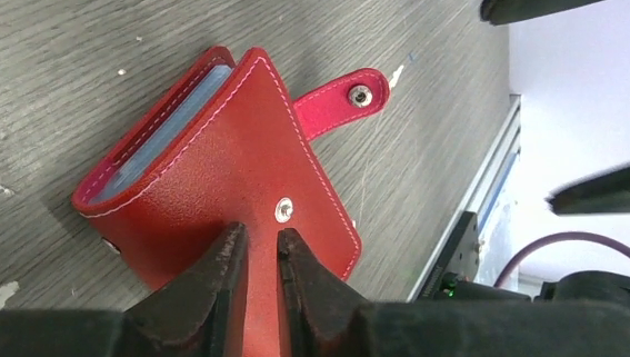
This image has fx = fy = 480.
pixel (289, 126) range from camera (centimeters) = 16
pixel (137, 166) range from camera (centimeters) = 13
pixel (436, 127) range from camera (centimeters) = 36
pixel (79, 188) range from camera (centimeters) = 12
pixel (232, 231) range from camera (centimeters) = 13
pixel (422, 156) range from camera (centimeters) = 34
